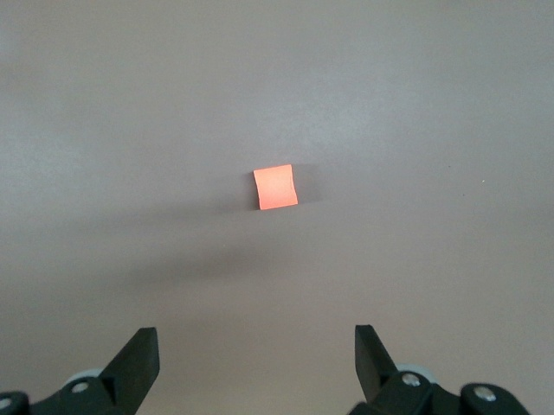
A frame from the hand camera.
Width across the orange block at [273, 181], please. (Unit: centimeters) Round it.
6 centimeters
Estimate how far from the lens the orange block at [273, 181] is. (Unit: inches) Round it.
21 inches
